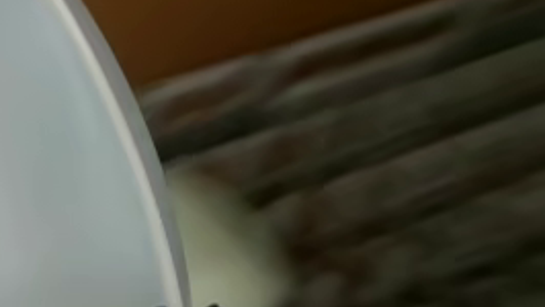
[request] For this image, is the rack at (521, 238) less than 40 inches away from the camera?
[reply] yes
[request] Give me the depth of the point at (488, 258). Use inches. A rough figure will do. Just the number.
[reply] 19
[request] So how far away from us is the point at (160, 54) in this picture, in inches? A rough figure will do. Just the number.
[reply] 20
